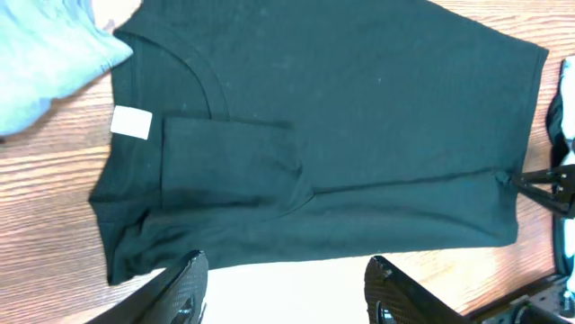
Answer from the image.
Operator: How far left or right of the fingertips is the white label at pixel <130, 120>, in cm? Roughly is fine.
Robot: left: 16
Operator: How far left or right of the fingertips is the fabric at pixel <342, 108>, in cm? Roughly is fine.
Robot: right: 7
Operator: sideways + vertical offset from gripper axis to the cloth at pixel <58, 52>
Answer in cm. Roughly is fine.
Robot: left: 18, then up: 5
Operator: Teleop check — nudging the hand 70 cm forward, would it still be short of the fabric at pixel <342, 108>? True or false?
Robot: false
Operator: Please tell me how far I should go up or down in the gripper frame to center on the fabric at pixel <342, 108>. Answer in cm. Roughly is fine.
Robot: down: 3
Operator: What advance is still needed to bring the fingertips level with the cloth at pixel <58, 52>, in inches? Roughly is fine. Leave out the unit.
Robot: 7
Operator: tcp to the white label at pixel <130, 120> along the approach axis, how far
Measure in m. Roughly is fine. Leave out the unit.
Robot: 0.21
